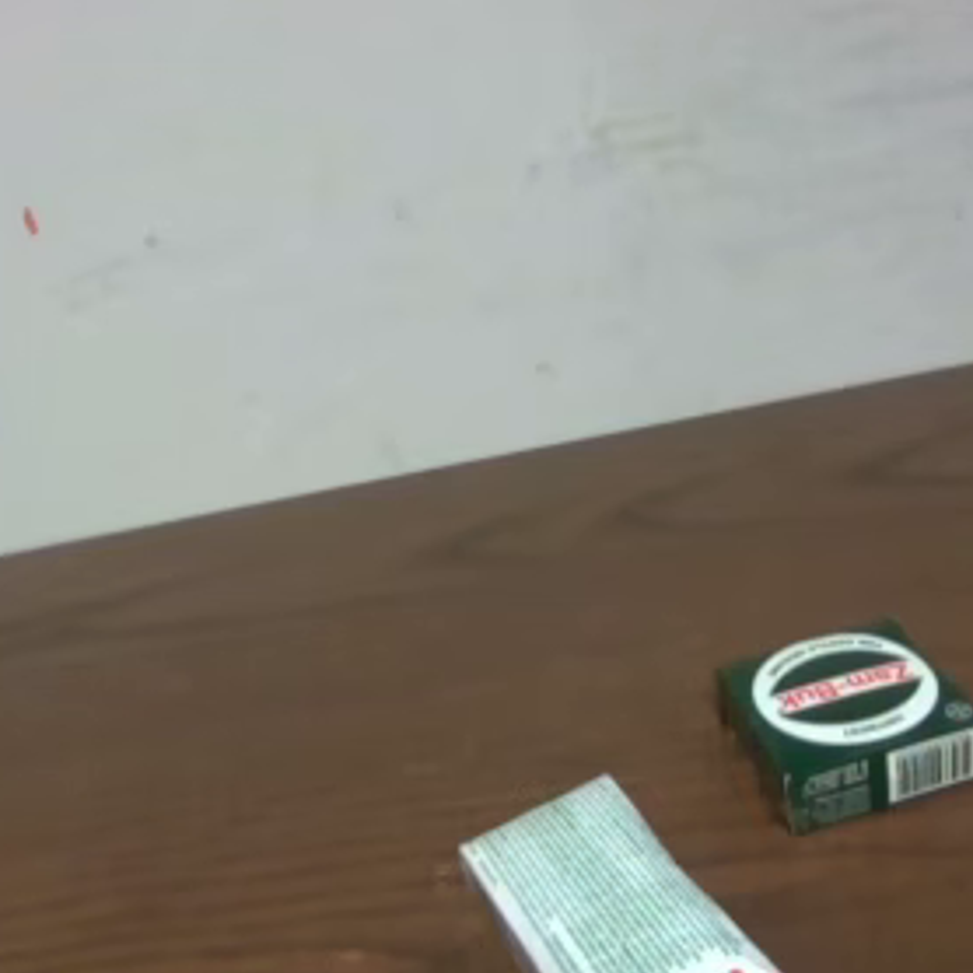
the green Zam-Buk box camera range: 33.5 cm
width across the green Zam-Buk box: 6.4 cm
